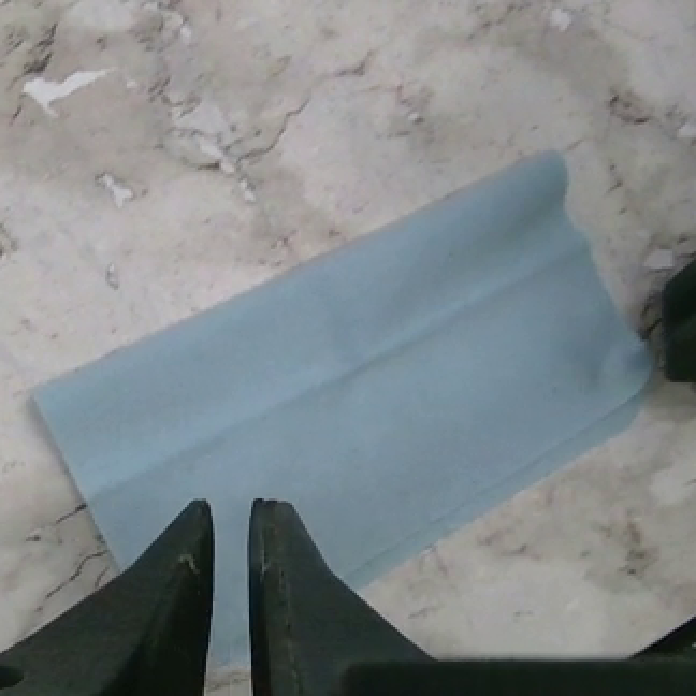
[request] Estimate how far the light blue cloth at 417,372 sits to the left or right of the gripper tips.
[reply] right 4.1cm
